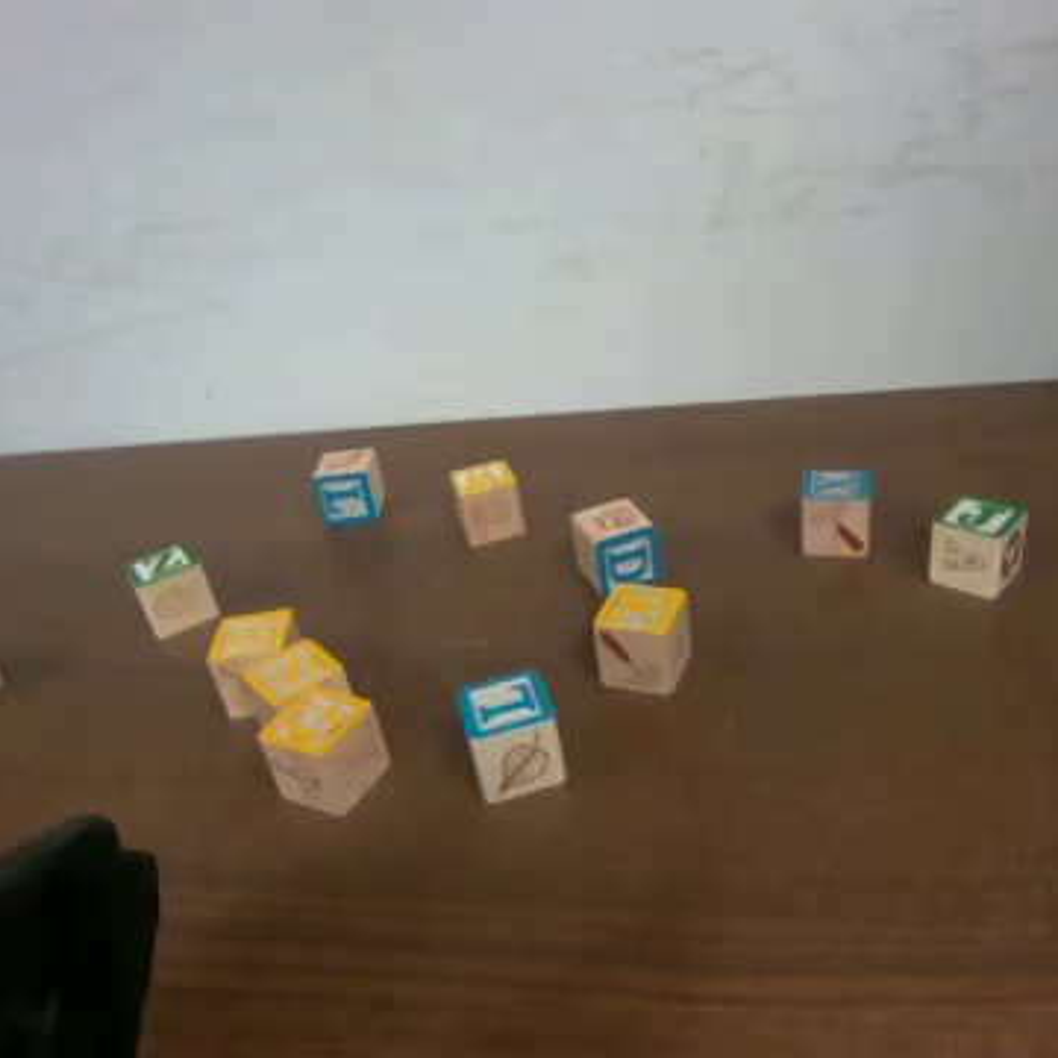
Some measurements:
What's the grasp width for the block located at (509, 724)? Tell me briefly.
About 2.9 centimetres.
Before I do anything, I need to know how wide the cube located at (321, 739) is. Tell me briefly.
Approximately 4.6 centimetres.
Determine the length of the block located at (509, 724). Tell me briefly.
4.1 centimetres end to end.
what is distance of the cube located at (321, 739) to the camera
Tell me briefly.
It's roughly 33.5 centimetres from the lens.
